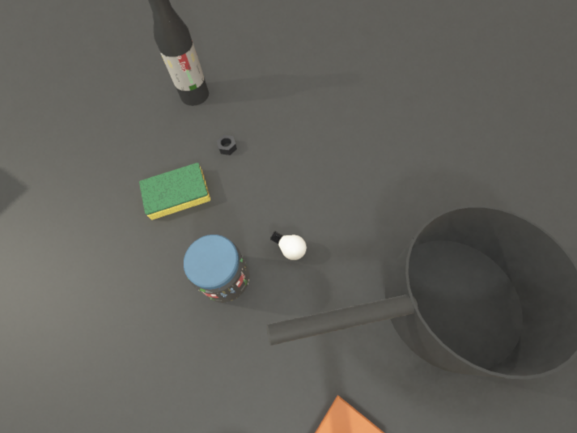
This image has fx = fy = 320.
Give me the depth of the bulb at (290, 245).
487 mm
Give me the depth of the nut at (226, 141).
611 mm
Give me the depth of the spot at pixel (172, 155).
610 mm
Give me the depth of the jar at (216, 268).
415 mm
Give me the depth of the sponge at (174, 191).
548 mm
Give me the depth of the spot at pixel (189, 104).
657 mm
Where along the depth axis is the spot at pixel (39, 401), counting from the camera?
440 mm
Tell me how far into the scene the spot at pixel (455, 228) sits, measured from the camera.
478 mm
